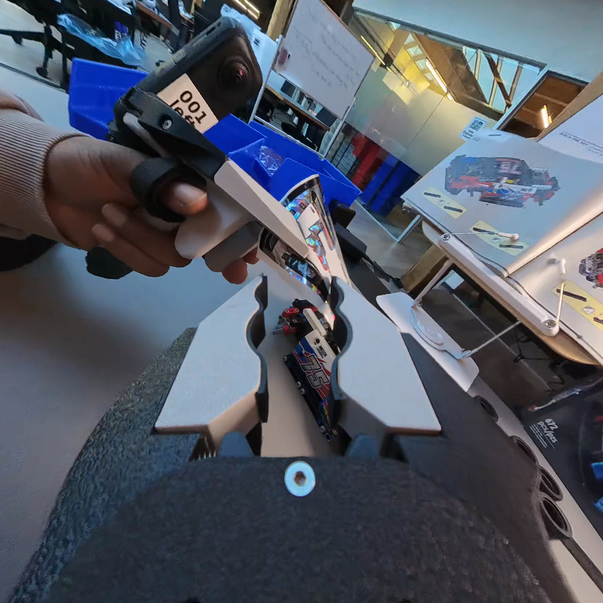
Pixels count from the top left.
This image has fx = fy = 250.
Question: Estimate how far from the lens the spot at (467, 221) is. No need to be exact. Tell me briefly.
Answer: 43 cm or so.

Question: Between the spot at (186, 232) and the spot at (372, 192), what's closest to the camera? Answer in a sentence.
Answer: The spot at (186, 232) is closer.

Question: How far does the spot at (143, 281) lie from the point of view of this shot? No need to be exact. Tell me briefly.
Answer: Looks like 26 cm.

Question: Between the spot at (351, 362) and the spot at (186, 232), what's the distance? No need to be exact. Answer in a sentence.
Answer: They're about 12 cm apart.

